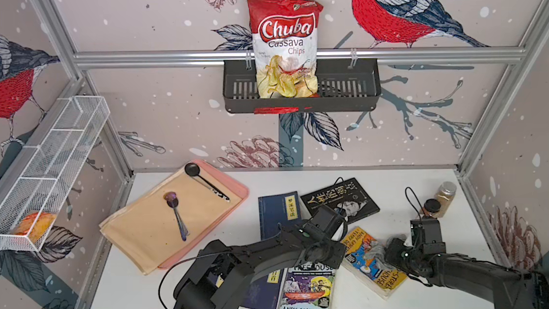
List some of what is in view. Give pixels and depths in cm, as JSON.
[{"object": "tan paper sheet", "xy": [146, 231], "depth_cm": 106.8}, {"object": "tan spice jar", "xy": [444, 193], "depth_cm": 103.2}, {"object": "iridescent purple spoon", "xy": [171, 197], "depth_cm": 114.6}, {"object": "black spoon", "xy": [192, 169], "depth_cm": 122.0}, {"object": "red cassava chips bag", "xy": [287, 45], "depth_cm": 83.0}]
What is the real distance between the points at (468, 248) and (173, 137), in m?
0.986
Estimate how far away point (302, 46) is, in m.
0.833
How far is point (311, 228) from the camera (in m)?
0.787
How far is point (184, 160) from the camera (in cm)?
124.7
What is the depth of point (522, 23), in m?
0.909
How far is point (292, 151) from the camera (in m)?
1.245
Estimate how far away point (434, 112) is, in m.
1.144
